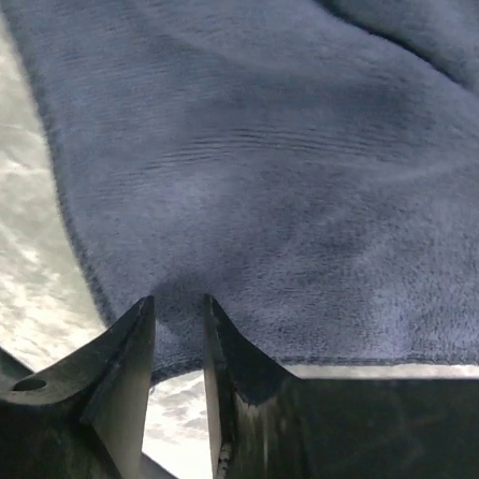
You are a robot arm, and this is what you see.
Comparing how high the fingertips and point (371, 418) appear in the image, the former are higher.
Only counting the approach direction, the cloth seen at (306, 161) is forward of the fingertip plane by 17 mm.
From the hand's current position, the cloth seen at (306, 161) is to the right.
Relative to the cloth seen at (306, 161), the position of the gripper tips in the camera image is lower.
